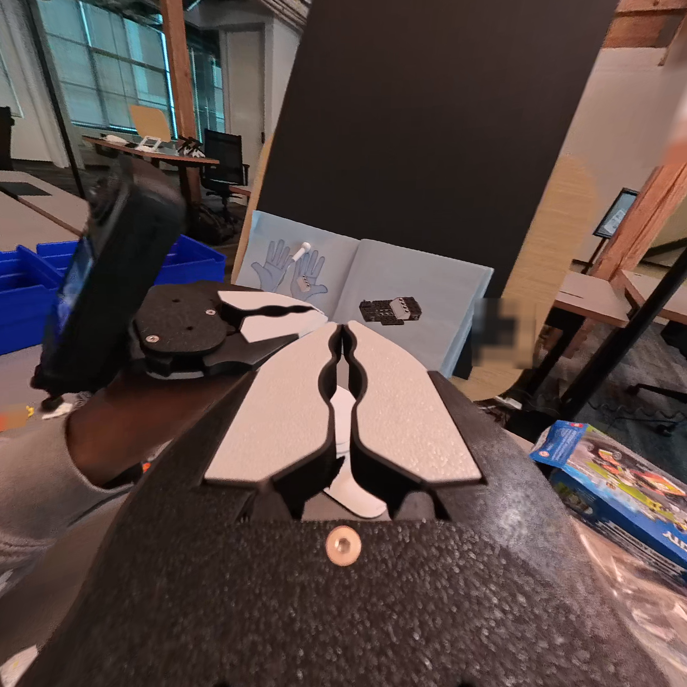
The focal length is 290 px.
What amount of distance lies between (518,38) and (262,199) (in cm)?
28.1

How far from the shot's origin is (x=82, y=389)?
15.9cm

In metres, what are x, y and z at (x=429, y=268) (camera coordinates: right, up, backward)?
(0.077, 0.067, -0.256)

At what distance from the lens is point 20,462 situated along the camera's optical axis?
16.4cm

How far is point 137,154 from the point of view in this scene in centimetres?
248.3

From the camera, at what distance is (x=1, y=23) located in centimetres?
470.1

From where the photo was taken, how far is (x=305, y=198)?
32.1 centimetres

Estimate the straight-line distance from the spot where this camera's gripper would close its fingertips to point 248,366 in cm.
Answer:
7.2

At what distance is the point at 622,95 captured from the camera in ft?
12.43

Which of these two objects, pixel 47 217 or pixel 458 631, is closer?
pixel 458 631

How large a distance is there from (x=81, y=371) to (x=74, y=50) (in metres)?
7.77

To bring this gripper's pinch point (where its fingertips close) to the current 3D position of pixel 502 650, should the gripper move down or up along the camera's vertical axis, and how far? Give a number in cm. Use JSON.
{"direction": "down", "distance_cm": 5.0}

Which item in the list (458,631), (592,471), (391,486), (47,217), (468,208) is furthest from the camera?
(47,217)

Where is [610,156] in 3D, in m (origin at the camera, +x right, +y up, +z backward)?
(3.704, 2.593, -3.997)

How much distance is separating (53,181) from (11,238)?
5725 millimetres

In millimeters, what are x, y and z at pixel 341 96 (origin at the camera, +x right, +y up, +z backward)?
(-2, 260, -303)

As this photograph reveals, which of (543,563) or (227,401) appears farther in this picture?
(227,401)

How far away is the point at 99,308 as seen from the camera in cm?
13.4

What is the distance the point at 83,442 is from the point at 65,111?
24.818ft

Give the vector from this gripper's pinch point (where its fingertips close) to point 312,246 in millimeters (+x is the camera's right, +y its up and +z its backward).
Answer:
(-34, 100, -176)

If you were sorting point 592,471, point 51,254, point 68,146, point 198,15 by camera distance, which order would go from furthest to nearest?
point 198,15 → point 68,146 → point 51,254 → point 592,471

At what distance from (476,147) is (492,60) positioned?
0.07 metres

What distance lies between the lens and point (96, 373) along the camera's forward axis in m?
0.15

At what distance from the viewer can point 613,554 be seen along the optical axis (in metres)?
0.32

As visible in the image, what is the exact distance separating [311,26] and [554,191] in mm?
309

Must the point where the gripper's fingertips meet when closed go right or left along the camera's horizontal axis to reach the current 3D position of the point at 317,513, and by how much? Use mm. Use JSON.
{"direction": "left", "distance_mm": 29}

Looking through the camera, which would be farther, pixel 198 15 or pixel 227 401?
pixel 198 15
